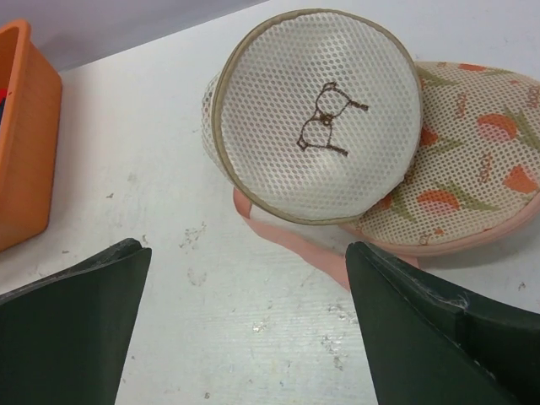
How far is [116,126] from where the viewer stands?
20.90 inches

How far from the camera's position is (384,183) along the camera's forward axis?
27.6cm

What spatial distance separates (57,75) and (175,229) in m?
0.407

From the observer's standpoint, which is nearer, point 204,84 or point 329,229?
point 329,229

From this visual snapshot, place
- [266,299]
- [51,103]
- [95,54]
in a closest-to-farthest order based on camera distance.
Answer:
1. [266,299]
2. [51,103]
3. [95,54]

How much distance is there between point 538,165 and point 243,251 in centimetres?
25.2

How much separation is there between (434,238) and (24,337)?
261 millimetres

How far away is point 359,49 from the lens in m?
0.274

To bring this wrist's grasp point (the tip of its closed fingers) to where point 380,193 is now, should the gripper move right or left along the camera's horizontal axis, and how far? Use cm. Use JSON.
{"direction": "right", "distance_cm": 9.2}

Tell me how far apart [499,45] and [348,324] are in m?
0.309

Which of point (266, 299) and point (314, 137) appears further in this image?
point (266, 299)

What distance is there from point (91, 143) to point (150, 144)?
0.117 metres

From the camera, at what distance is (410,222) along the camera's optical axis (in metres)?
0.284

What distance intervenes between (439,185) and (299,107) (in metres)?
0.124

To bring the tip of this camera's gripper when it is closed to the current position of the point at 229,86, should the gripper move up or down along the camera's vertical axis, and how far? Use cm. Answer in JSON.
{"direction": "up", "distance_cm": 10.3}

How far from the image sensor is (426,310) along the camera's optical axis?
0.279 feet

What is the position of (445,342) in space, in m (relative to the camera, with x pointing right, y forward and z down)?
(0.037, 0.078, 0.029)

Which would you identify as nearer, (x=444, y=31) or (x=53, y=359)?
(x=53, y=359)

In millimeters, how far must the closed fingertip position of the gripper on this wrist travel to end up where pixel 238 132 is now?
139

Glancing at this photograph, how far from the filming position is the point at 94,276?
0.326 ft

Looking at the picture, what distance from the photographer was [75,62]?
2.216 ft

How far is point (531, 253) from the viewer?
28.4cm

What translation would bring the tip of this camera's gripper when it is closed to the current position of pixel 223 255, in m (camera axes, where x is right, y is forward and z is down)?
(-0.039, 0.229, 0.037)

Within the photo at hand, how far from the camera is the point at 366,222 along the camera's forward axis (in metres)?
0.306

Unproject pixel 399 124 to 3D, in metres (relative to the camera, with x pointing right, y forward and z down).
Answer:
(0.096, 0.276, -0.058)

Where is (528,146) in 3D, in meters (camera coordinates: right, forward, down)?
(0.182, 0.264, -0.040)

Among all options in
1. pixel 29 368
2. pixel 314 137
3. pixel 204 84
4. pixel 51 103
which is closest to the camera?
pixel 29 368
